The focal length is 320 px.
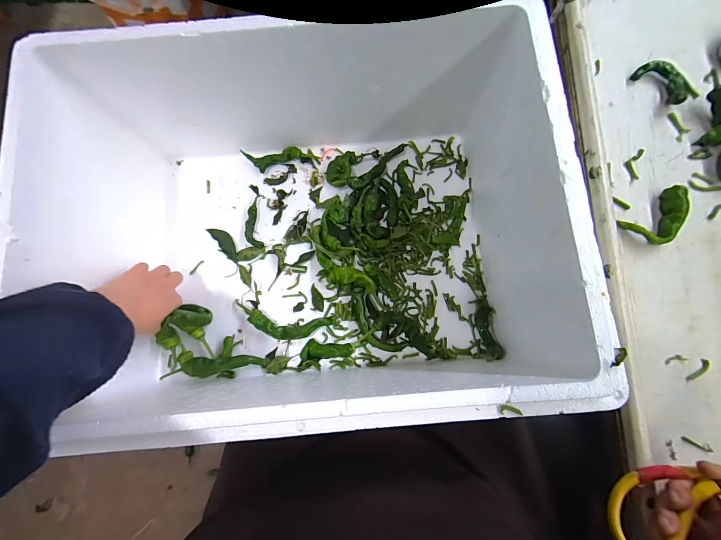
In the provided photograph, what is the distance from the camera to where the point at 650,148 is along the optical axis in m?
0.422

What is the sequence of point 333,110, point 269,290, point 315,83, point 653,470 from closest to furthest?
point 653,470
point 315,83
point 333,110
point 269,290

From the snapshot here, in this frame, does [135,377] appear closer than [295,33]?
No

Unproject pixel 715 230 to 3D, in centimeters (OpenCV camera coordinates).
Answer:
(43.2, -4.8, 39.4)

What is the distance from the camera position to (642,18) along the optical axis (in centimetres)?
45.4

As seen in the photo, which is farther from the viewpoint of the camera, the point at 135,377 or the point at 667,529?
the point at 135,377

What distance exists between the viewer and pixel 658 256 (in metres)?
0.392

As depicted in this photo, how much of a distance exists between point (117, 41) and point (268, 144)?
0.762ft

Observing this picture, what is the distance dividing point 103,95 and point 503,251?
1.882 feet

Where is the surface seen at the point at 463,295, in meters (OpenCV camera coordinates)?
(0.172, 0.042, 0.540)

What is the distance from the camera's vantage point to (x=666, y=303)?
0.377m

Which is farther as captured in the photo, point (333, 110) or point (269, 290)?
point (269, 290)

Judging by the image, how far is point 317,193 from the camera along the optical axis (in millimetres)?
575

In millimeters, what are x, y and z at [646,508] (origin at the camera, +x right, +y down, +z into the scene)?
(285, 238, 324)

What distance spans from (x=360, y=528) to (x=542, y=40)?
0.506m

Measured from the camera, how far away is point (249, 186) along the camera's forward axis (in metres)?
0.576

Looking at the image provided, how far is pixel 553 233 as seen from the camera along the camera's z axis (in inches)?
13.38

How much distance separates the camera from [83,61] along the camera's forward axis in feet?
1.239

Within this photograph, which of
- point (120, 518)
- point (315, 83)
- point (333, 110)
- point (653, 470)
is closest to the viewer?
point (653, 470)

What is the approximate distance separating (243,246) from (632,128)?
1.939 ft

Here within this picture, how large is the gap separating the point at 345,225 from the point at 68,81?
0.386 meters

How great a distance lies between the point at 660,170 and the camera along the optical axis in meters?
0.409

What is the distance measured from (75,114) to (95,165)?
0.207 ft
